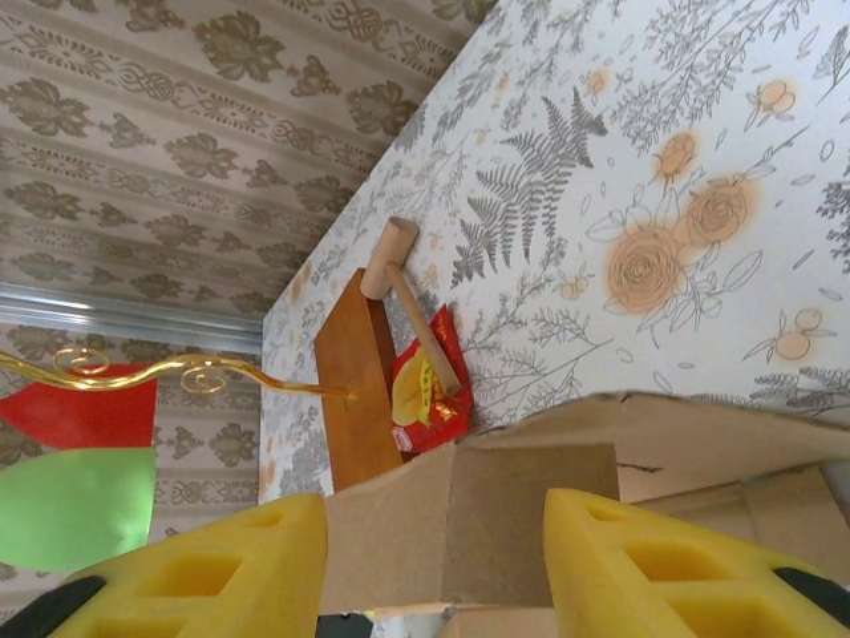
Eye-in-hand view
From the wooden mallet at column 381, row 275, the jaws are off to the right as seen in the photo.
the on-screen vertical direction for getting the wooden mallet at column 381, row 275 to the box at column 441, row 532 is down
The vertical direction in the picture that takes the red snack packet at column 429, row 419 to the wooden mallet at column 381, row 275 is up.
